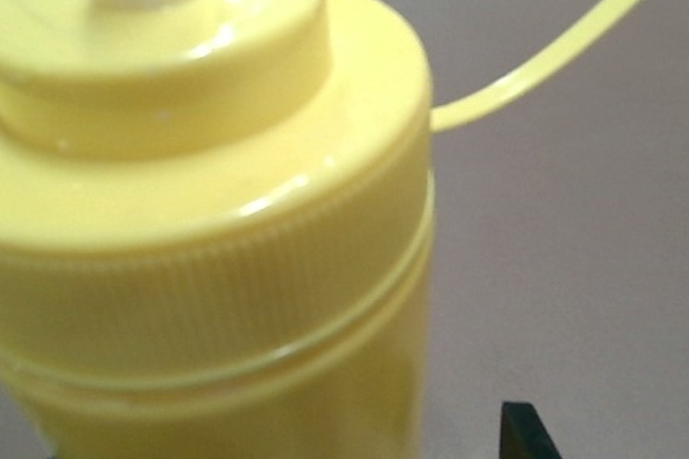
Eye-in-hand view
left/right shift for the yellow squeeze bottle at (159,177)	1.4 cm left
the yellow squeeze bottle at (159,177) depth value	7.2 cm
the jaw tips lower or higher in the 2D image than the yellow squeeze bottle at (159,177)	lower
